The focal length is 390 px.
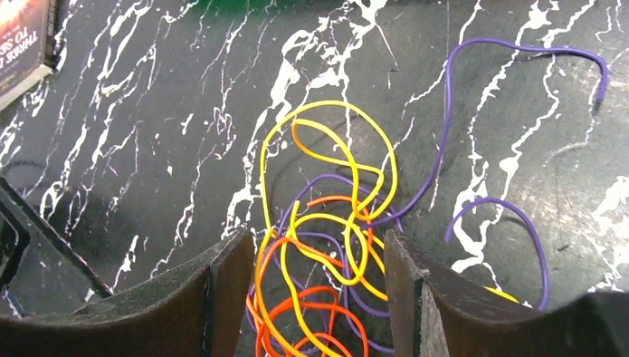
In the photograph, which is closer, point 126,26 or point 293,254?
point 293,254

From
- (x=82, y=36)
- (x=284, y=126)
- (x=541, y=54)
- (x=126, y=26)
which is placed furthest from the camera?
(x=82, y=36)

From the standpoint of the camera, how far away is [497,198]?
6.44 inches

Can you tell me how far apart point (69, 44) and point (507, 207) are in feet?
1.449

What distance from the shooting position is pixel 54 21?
44.5cm

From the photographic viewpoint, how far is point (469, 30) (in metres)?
0.190

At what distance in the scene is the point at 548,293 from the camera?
14.5cm

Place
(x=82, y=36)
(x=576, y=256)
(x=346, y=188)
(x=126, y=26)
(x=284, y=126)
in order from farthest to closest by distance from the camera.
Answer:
(x=82, y=36), (x=126, y=26), (x=284, y=126), (x=346, y=188), (x=576, y=256)

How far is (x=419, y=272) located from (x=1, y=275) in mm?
416

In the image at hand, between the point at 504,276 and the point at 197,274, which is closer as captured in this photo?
the point at 197,274

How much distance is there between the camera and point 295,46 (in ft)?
0.815

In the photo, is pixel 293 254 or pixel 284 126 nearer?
pixel 293 254

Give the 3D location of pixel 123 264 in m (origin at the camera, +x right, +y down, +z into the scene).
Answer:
(-0.136, 0.061, 0.285)

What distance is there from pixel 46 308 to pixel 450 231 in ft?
1.095

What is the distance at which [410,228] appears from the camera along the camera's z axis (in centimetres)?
18.1

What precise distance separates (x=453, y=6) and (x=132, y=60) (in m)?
0.269

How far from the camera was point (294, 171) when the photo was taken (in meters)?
0.225

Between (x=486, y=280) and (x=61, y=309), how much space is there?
12.71 inches

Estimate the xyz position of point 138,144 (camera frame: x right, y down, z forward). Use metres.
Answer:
(-0.135, -0.026, 0.310)

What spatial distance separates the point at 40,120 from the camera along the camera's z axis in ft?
1.342

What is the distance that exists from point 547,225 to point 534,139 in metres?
0.037

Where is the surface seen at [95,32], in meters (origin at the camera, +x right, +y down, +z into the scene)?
(-0.210, -0.140, 0.392)

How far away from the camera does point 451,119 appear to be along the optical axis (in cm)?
18.4
